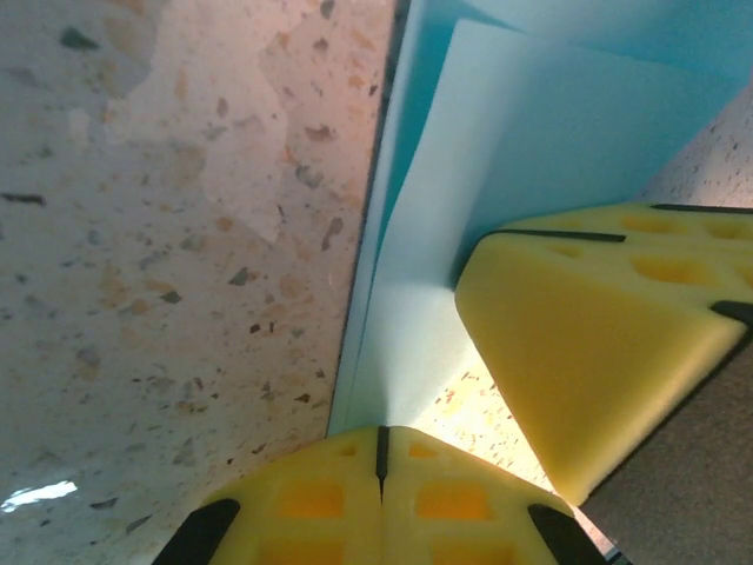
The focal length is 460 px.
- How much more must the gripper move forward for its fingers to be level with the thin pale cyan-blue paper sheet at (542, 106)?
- About 1.5 centimeters
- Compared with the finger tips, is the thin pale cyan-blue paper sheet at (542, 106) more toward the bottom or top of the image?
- Top
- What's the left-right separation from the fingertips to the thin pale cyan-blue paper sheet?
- Right 2.7 centimeters
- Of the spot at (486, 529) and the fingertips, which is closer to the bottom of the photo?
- The spot at (486, 529)
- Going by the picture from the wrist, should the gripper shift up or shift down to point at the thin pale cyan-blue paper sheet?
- Up
